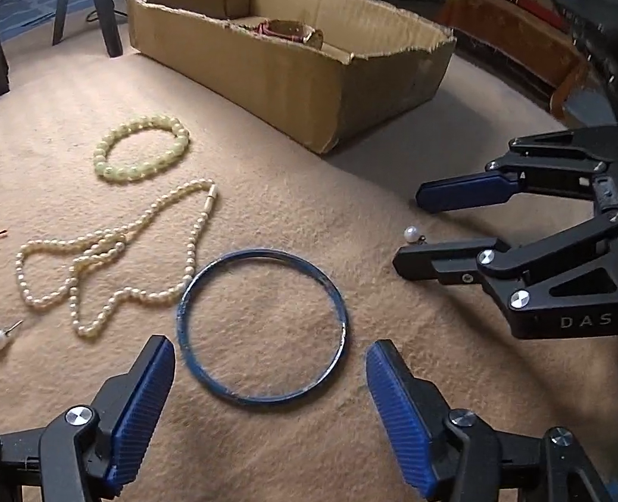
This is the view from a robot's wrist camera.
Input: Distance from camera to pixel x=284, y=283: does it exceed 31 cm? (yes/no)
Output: no
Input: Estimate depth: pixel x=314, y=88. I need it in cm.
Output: 18.1 cm
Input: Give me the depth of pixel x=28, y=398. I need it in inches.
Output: 4.2 in
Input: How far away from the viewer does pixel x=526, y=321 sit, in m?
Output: 0.110 m
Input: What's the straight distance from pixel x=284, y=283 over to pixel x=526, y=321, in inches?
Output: 3.9 in
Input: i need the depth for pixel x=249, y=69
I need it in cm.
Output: 20.2 cm
